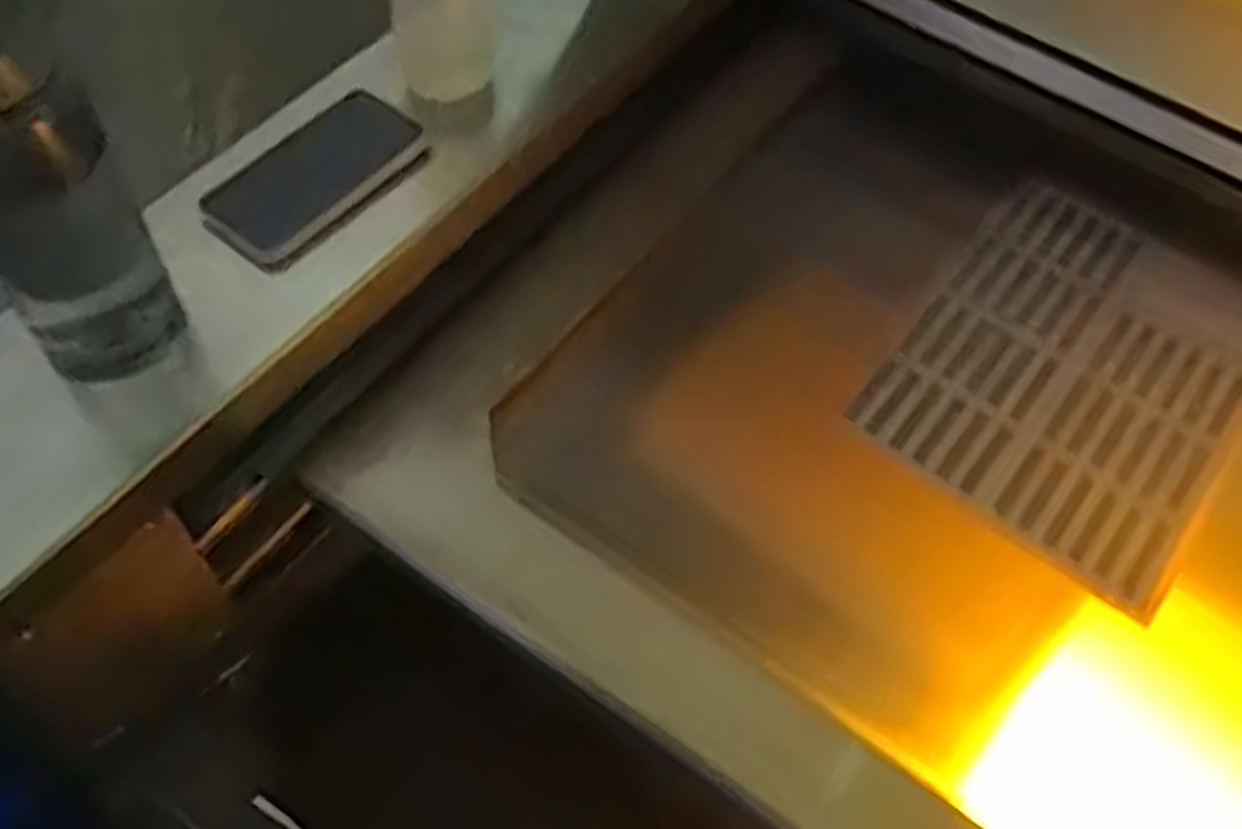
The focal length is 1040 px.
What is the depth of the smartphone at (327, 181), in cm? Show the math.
Edge pixels: (226, 244), (402, 112)
True size parallel to the image plane ≈ 16.0 cm
Size in pixels = √((402 - 226)² + (244 - 112)²) = 220 px
Distance = focal length · true size / size in pixels = 1040 · 16.0 / 220 = 75.6 cm
